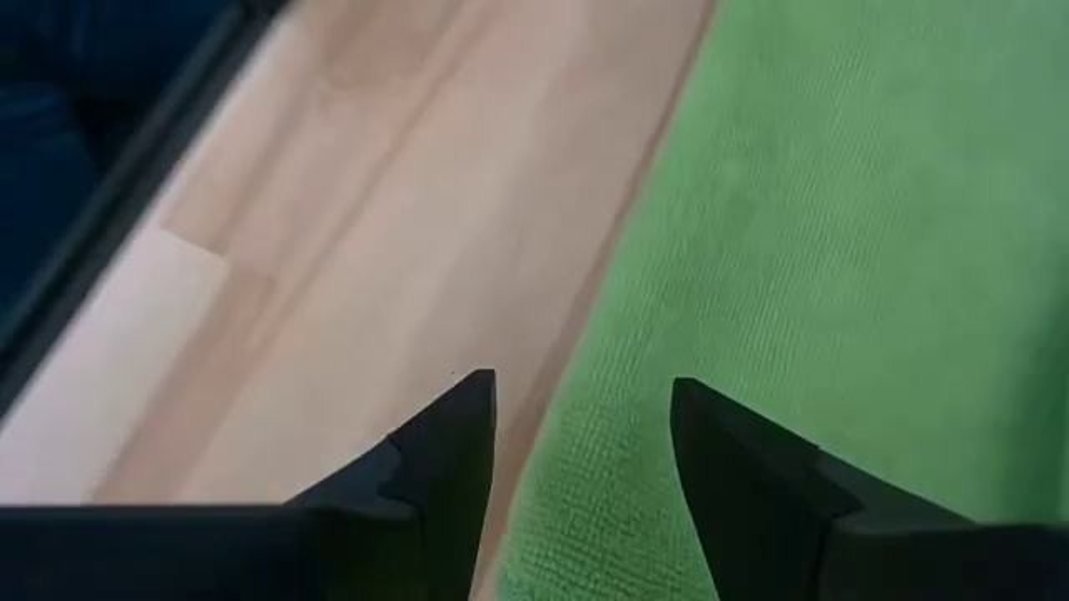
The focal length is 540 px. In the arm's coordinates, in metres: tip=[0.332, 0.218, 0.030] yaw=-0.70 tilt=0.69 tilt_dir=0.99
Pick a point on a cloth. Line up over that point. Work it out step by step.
Cloth: pixel (837, 281)
Going straight down, the gripper lands at: (588, 414)
Error right in the picture ≈ 0.069 m
Error up in the picture ≈ 0.035 m
Picture right, in the arm's axes = (cos(yaw), sin(yaw)) = (cos(-0.70), sin(-0.70)) = (0.765, -0.644)
Picture up, in the arm's axes = (-sin(yaw), cos(yaw)) = (0.644, 0.765)
Move = error right × picture right + error up × picture up = 0.069 × (0.765, -0.644) + 0.035 × (0.644, 0.765) = (0.075, -0.018) m
Goal = tip + move = (0.332, 0.218) + (0.075, -0.018) = (0.407, 0.200) m
Distance to move = √(0.075² + (-0.018)²) = 0.077 m
Lined up before moving (within 0.02 m)? 0.077 ≥ 0.02, so no
